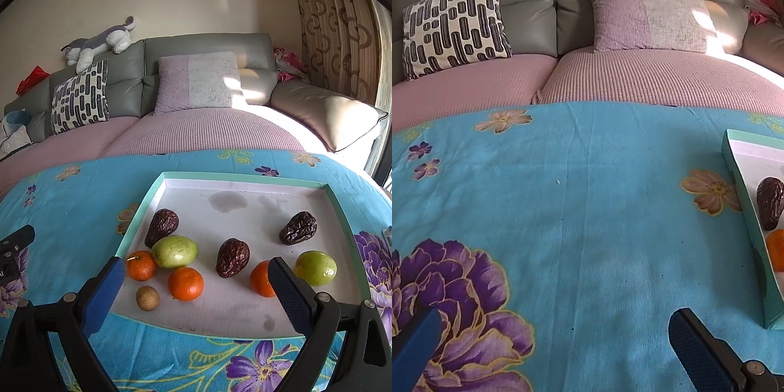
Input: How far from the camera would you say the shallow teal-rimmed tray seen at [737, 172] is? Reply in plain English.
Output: Measured from the camera, the shallow teal-rimmed tray seen at [737, 172] is 0.244 m away.
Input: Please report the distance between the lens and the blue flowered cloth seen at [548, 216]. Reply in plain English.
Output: The blue flowered cloth seen at [548, 216] lies at roughly 0.244 m from the camera.
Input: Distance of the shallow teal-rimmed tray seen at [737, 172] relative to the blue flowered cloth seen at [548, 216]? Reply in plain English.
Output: The blue flowered cloth seen at [548, 216] and the shallow teal-rimmed tray seen at [737, 172] are 0.191 m apart.
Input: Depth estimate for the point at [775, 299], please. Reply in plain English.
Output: The camera sees the point at [775, 299] at a depth of 0.147 m.
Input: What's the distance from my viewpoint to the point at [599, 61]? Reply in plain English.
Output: Seen from the camera, the point at [599, 61] lies at a depth of 0.615 m.
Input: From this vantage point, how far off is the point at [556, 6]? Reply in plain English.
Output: From the viewpoint of this photo, the point at [556, 6] is 0.857 m away.
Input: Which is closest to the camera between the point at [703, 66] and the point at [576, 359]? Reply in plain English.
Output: Of the point at [703, 66] and the point at [576, 359], the one in front from the camera's view is the point at [576, 359].
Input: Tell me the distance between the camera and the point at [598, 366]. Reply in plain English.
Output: The picture puts the point at [598, 366] at a depth of 0.144 m.
